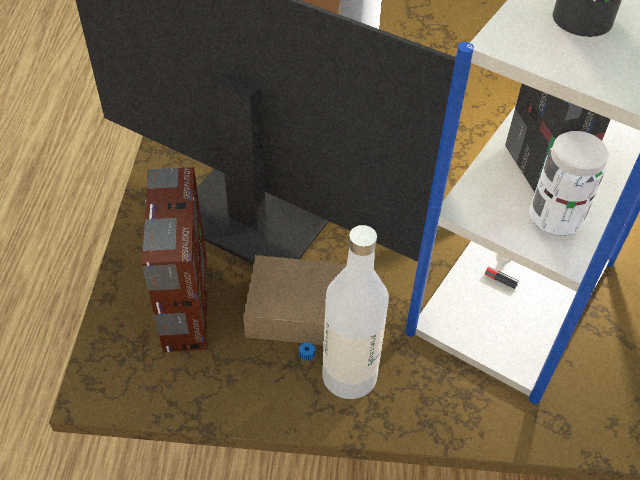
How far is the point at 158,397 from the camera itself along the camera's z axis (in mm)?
1096

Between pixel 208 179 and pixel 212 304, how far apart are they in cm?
24.5

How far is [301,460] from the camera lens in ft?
6.655

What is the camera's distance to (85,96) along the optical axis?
2878mm

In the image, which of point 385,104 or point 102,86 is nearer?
point 385,104

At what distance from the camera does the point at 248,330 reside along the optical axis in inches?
45.00

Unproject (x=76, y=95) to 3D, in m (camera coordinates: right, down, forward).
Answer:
(-0.864, -0.513, 2.880)

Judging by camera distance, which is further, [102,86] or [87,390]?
[102,86]

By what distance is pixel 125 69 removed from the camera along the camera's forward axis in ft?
3.973

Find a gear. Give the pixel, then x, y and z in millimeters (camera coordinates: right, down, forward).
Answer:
(306, 351), at (-19, 155, 1131)

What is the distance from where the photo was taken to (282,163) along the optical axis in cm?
116.6

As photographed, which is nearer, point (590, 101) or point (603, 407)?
point (590, 101)

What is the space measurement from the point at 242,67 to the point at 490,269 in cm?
46.8

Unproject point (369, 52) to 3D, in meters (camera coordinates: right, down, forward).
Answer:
(0.057, -0.217, 0.938)

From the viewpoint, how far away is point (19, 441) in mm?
2045

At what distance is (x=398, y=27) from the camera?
163.1 cm

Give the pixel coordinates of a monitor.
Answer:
(278,114)

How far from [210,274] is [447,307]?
1.173ft

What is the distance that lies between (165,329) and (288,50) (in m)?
0.404
